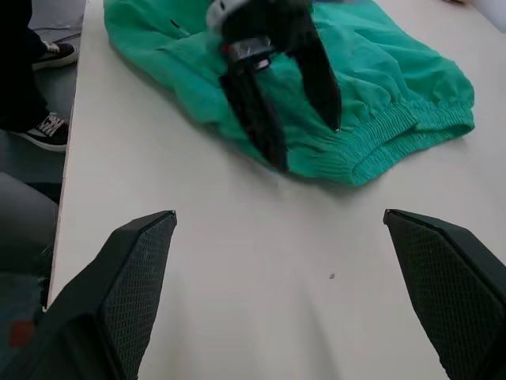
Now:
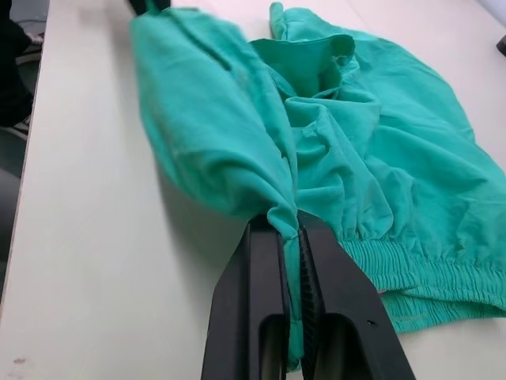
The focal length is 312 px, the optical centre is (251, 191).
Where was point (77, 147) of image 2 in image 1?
[118, 180]
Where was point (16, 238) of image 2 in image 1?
[62, 277]
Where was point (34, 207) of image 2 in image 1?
[78, 244]
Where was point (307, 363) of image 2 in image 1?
on the gripper
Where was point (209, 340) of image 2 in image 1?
on the gripper
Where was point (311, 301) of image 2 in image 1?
on the gripper
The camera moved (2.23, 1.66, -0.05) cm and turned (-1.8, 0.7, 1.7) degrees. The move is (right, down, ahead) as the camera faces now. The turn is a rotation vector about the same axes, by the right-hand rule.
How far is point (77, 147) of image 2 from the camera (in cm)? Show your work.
Same point in image 1: (118, 180)
Lens distortion: small
Without the rotation = (118, 180) rotated by (1.8, -0.7, -1.7) degrees = (113, 174)
Shift in x = 113 - 77 = 36 px
Pixels from centre = 113 - 251 = -138 px
Depth = (focal length * move right - pixels from centre * move ahead) / shift = (312 * 2.23 - (-138) * (-0.05)) / 36 = (695.76 - 6.9) / 36 = 688.86 / 36 = 19.1 cm
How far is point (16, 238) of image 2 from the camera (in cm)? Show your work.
Same point in image 1: (62, 277)
Lens distortion: small
Without the rotation = (62, 277) rotated by (1.8, -0.7, -1.7) degrees = (61, 273)
Shift in x = 61 - 16 = 45 px
Pixels from centre = 61 - 251 = -190 px
Depth = (focal length * move right - pixels from centre * move ahead) / shift = (312 * 2.23 - (-190) * (-0.05)) / 45 = (695.76 - 9.5) / 45 = 686.26 / 45 = 15.3 cm
